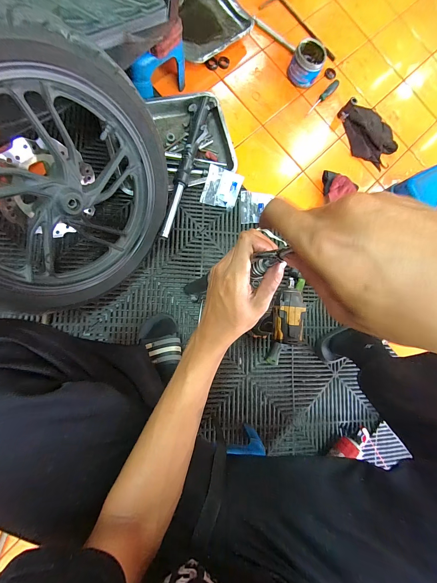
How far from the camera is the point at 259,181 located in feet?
2.544

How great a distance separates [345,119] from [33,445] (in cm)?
113.1

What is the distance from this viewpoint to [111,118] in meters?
0.447

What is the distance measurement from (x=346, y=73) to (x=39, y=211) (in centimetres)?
109.5

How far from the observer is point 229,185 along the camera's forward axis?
2.337 feet

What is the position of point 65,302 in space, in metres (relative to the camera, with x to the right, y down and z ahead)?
(-0.333, 0.024, 0.527)

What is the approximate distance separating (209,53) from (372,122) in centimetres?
58.8

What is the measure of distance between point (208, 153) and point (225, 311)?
25.54 inches

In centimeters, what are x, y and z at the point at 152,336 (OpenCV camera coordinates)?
(-17.7, 11.9, 64.7)

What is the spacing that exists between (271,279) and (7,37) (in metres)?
0.431

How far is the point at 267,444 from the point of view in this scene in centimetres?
68.1

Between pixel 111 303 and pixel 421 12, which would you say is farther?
pixel 421 12

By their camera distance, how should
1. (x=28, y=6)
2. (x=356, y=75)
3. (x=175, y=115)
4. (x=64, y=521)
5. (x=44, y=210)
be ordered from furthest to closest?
1. (x=356, y=75)
2. (x=175, y=115)
3. (x=44, y=210)
4. (x=28, y=6)
5. (x=64, y=521)

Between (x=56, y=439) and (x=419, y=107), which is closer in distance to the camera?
(x=56, y=439)

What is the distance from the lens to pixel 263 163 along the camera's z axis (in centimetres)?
78.4

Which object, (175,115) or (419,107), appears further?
(419,107)

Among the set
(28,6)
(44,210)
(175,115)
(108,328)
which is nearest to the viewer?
(28,6)

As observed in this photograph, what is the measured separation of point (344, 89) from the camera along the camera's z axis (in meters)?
0.846

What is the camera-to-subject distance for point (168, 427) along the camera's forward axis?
28.7 cm

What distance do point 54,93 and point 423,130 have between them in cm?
116.0

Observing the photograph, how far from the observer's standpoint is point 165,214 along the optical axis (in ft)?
2.062

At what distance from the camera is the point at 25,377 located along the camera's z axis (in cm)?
24.4

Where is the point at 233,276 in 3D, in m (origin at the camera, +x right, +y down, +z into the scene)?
(0.016, -0.015, 0.249)
